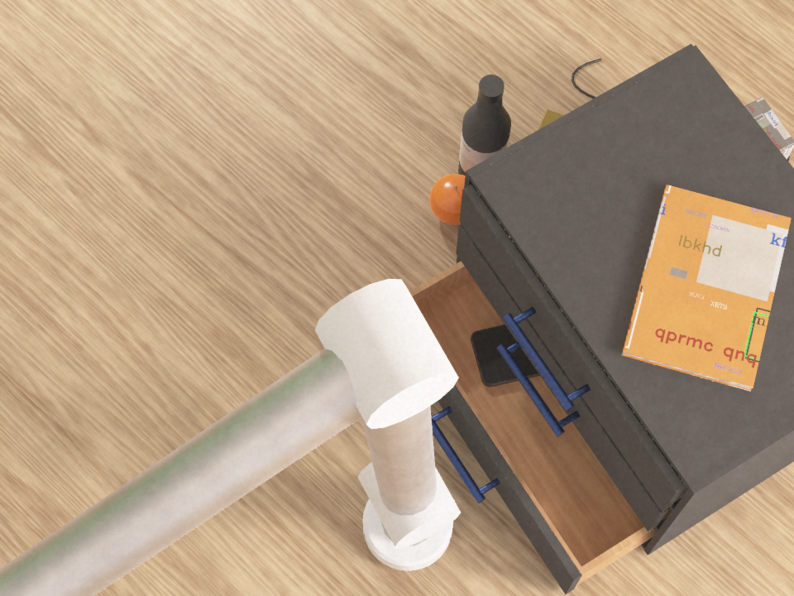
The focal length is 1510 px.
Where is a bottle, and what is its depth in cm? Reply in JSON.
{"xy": [485, 125], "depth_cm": 183.3}
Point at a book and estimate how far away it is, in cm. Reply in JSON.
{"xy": [707, 288], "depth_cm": 160.1}
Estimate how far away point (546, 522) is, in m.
1.73
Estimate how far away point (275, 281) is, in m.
1.94
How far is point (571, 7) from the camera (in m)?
2.09
